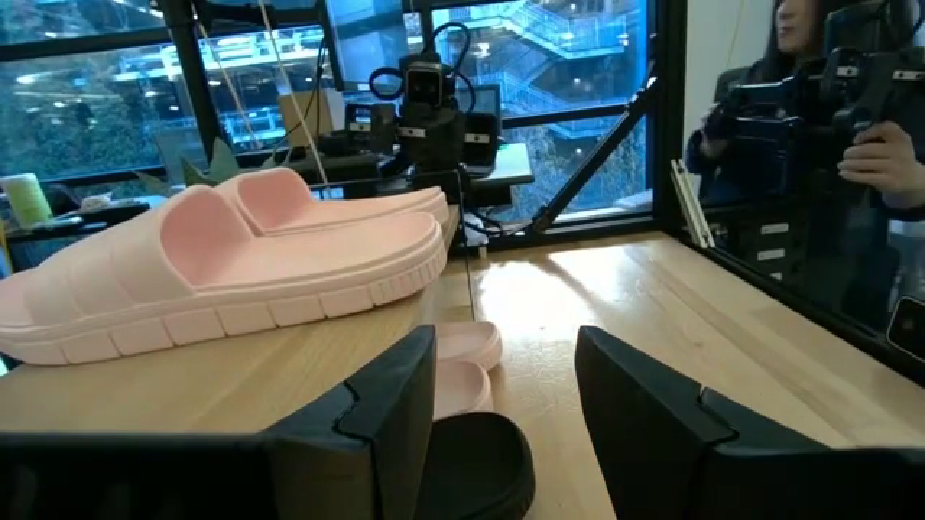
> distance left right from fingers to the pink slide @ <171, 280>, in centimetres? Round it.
left by 15 cm
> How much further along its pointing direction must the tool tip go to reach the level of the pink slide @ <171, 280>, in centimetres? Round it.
10 cm
